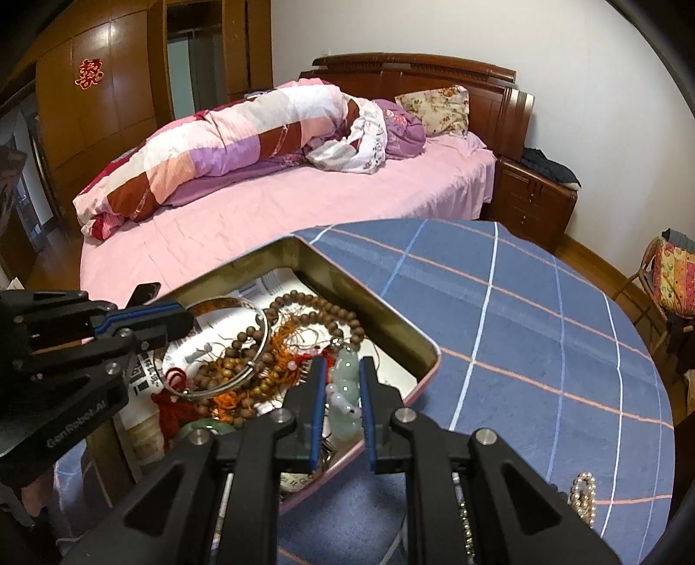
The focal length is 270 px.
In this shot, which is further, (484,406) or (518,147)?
(518,147)

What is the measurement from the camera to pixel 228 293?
0.198 m

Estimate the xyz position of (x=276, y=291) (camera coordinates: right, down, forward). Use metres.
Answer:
(-0.052, -0.005, 0.218)

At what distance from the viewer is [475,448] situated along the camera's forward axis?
5.7cm

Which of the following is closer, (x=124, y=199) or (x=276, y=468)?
(x=276, y=468)

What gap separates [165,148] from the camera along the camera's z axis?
608 mm

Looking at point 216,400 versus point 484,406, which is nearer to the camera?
point 216,400

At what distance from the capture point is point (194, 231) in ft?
1.901

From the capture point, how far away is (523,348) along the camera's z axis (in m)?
0.184

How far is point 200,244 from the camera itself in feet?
1.764

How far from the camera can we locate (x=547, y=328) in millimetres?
194

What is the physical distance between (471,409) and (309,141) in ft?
3.096

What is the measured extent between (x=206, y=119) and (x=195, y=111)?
2.756 metres

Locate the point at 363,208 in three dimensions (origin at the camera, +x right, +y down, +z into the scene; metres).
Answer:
(0.063, -0.224, 0.650)

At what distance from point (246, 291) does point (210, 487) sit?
0.173m

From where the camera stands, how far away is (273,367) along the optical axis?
0.516ft

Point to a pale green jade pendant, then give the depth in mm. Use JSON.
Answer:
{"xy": [345, 383], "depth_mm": 104}

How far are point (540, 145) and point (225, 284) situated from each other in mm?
2007
